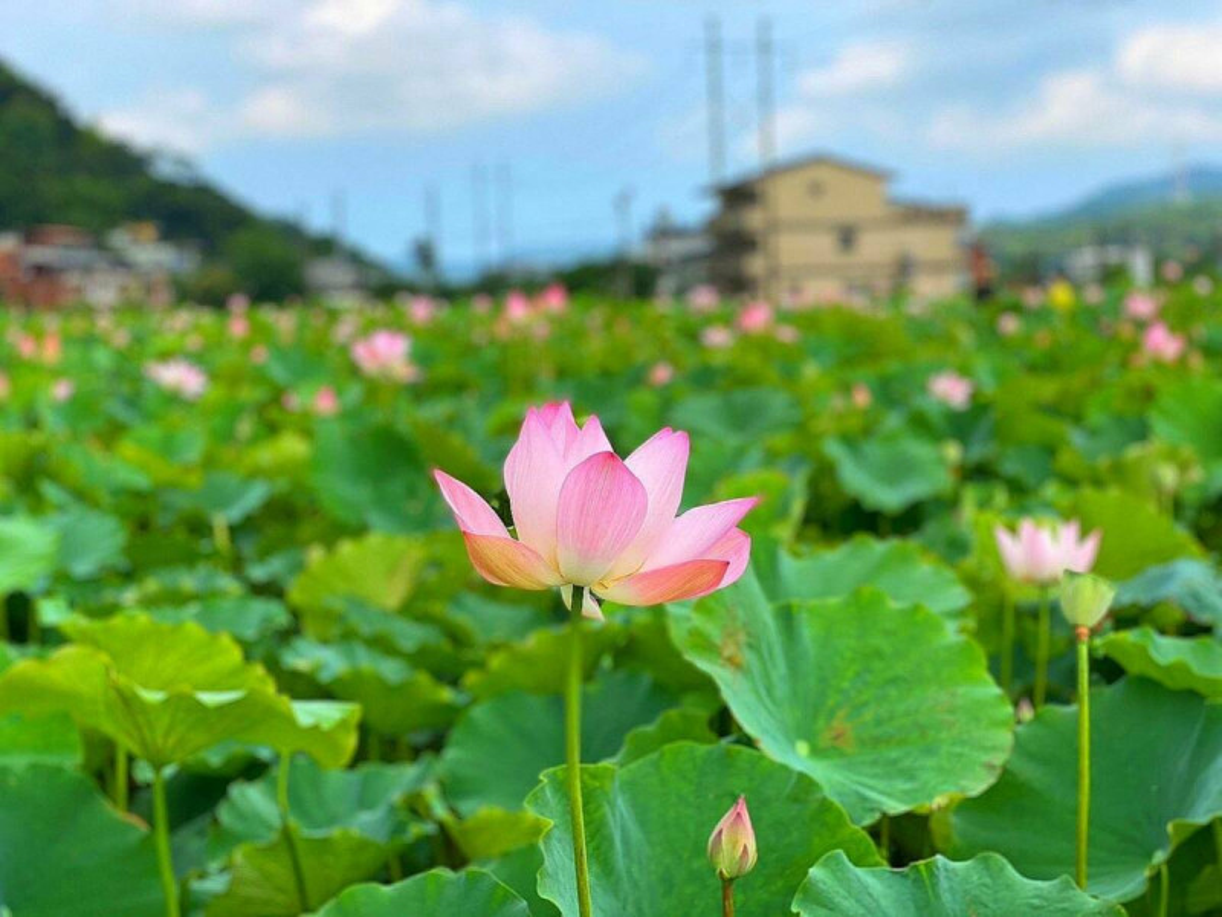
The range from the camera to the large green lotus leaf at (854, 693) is 184 centimeters.
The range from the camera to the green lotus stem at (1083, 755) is 161 centimeters.
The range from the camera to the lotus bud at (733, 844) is 139 centimeters.
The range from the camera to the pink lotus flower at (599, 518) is 137 centimeters.
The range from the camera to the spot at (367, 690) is 224 centimeters.
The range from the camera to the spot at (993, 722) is 176 centimeters.
